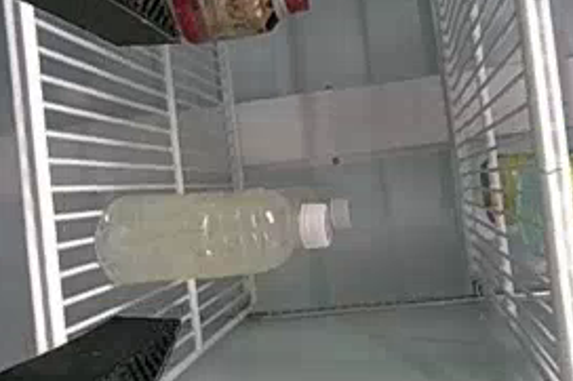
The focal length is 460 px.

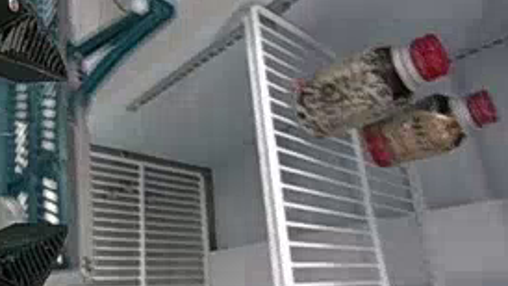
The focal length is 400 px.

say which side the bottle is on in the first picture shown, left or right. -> left
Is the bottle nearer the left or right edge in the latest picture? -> right
